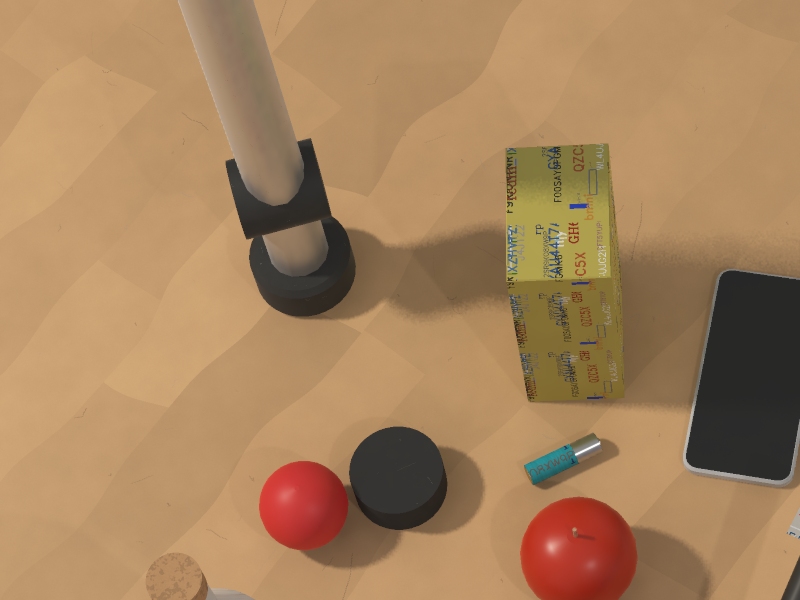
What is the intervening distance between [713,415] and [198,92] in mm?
440

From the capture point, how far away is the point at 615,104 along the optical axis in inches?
72.86

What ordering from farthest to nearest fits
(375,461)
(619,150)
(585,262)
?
(619,150) > (375,461) > (585,262)

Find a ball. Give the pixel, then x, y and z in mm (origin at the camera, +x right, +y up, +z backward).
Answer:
(303, 505), at (-60, -129, -1685)

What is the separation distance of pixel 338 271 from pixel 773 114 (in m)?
0.318

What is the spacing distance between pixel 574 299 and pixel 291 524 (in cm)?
23.2

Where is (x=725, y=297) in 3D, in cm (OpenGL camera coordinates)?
(21.3, 0.2, -176.6)

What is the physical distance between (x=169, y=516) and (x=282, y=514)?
100mm

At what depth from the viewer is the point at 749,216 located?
180.0cm

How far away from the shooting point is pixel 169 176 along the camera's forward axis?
186.7cm

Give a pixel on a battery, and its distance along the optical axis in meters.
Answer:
(563, 458), 1.722 meters

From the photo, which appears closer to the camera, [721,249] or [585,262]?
[585,262]

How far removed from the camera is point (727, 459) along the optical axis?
1.715 meters

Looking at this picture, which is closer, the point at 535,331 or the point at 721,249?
the point at 535,331

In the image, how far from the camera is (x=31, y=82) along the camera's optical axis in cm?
191.5

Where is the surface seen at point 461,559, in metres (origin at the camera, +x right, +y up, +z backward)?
(0.039, -0.165, -1.714)

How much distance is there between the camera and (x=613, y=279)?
1624 mm

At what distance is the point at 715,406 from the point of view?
173.2 centimetres

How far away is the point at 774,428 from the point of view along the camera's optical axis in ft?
5.644
